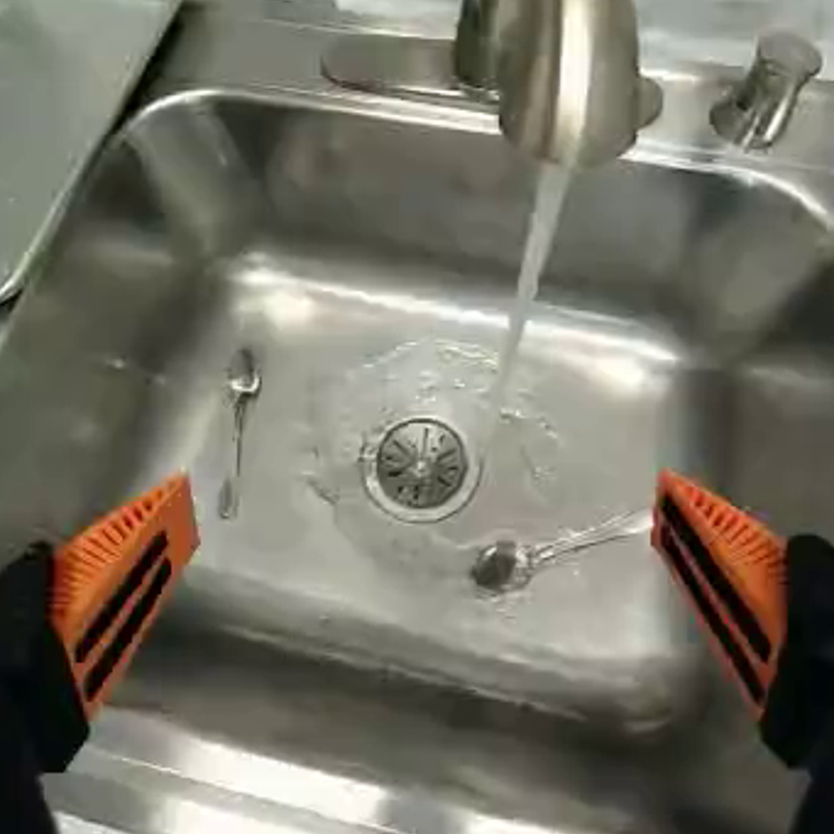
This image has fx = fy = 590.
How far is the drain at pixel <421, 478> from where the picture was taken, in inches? 21.8 in
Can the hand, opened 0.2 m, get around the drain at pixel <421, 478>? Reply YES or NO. YES
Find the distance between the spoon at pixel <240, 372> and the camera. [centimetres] 57.3 cm
